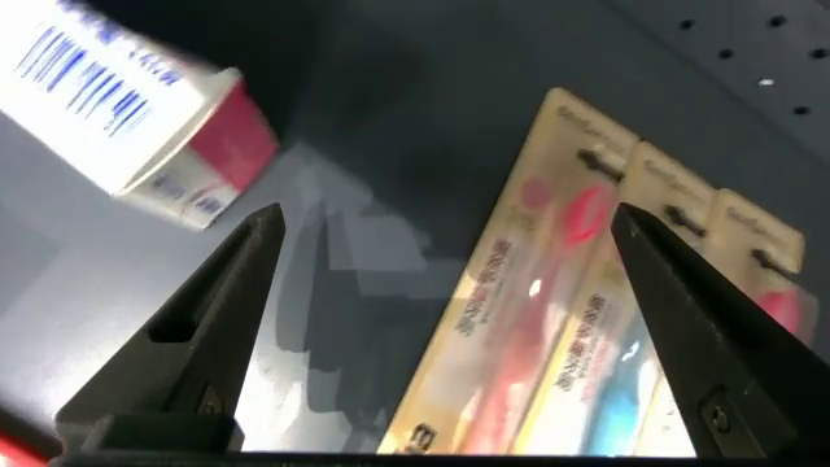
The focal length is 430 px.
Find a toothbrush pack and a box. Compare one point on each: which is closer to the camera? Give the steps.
Toothbrush pack: at (468, 395), depth: about 16.4 cm
Box: at (148, 118), depth: about 10.8 cm
Depths: 10.8 < 16.4
Answer: box
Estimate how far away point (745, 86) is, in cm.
21.4
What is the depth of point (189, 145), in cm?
11.5
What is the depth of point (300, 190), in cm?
17.0
